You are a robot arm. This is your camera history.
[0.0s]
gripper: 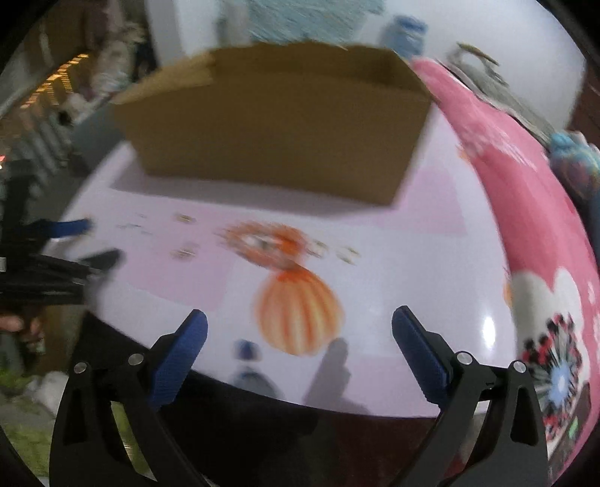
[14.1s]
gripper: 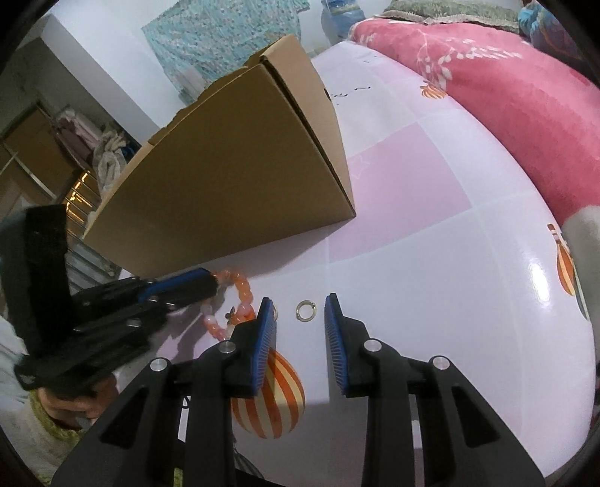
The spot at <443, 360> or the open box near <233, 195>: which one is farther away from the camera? That would be the open box near <233, 195>.
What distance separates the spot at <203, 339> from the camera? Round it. 16 centimeters, roughly.
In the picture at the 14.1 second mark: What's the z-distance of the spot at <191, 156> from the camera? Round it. About 11 centimeters from the camera.
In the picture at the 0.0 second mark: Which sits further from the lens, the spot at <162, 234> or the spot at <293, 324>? My answer is the spot at <162, 234>.
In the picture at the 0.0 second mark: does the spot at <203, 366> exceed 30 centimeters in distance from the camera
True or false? false
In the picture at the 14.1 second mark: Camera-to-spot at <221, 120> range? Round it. 9 centimeters, roughly.
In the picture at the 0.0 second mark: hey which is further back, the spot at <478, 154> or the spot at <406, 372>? The spot at <478, 154> is farther.
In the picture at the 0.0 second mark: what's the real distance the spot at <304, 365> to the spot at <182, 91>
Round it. Looks like 21 centimeters.
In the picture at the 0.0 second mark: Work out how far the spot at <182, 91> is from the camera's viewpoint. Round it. It's about 13 centimeters away.
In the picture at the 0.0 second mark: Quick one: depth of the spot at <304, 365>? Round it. That's 14 centimeters.
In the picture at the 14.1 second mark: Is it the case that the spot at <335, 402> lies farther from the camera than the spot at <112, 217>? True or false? false
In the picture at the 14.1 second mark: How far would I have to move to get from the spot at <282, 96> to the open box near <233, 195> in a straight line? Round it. approx 7 centimeters
